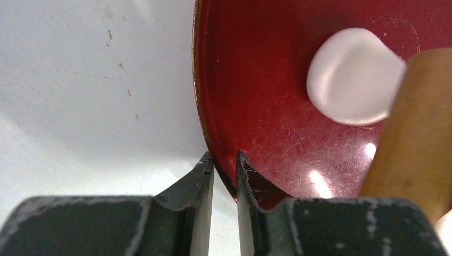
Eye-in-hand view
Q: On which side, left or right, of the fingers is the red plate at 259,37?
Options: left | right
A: right
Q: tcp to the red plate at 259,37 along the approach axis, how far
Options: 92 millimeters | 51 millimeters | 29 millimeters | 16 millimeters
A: 51 millimeters
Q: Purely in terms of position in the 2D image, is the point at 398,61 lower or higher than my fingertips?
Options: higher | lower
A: higher
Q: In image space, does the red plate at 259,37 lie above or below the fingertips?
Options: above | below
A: above
